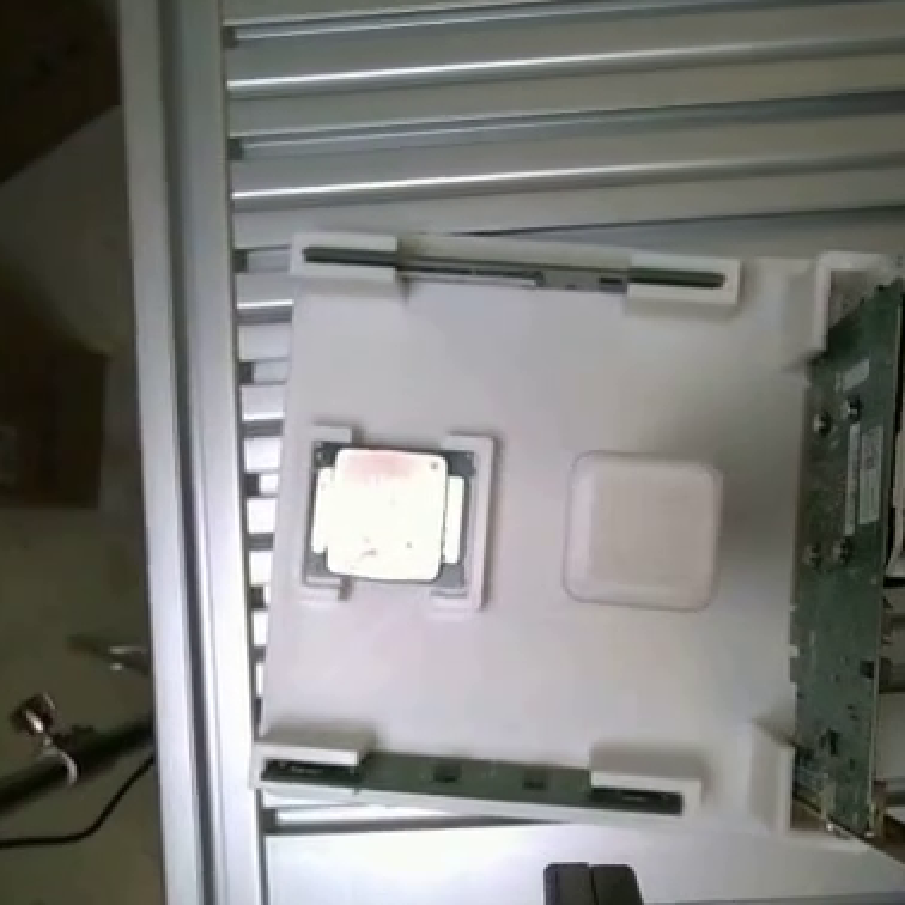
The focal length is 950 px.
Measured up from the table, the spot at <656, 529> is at 15.0 centimetres.
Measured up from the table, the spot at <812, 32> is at 0.0 centimetres.
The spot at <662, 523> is 15.0 centimetres above the table.
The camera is 33.0 centimetres above the table.
